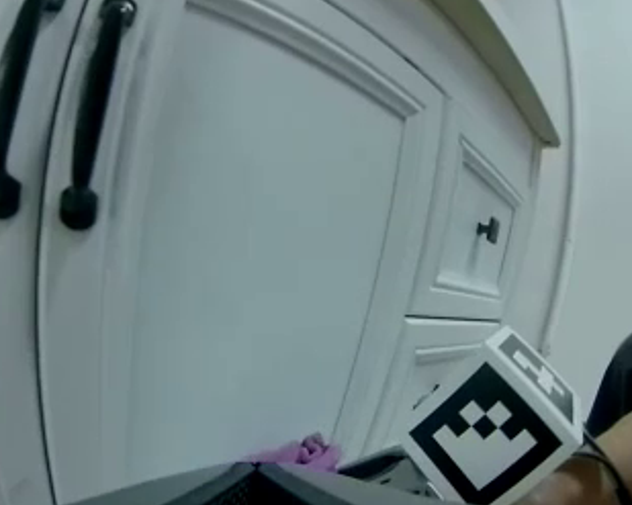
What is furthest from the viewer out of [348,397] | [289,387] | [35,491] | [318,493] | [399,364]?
[399,364]

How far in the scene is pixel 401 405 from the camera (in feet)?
1.083

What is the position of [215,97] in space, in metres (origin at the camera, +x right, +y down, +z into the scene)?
(-0.053, -0.090, 0.166)

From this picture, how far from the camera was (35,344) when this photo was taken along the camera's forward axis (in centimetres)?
11.0

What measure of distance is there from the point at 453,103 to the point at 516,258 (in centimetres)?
29.9

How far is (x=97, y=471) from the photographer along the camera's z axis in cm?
12.9

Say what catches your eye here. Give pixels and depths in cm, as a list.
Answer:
- cloth [303,452]: 19.7 cm
- door handles [95,113]: 10.5 cm

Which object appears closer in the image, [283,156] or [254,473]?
[254,473]

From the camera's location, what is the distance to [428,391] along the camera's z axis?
1.219 feet

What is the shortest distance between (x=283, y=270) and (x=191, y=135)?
102 millimetres

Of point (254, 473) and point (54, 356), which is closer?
point (254, 473)

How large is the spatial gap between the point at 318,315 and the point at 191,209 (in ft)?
0.404

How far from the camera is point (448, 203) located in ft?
1.051

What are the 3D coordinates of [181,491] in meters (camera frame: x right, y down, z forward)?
(-0.036, 0.067, 0.065)

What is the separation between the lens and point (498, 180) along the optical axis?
39.1cm

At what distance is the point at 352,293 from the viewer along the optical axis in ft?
0.835

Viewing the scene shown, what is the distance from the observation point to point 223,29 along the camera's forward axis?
0.163 metres

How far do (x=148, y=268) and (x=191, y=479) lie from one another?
0.370 ft
